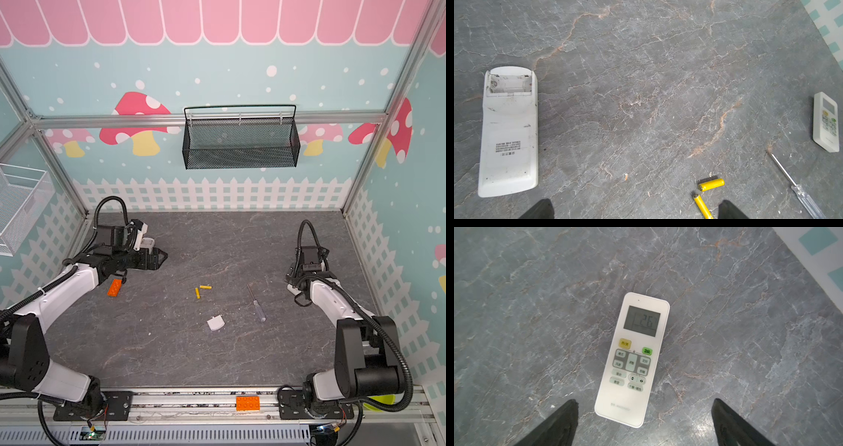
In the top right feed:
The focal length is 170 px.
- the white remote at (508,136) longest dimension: 14.6 cm.
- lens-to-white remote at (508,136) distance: 19.7 cm.
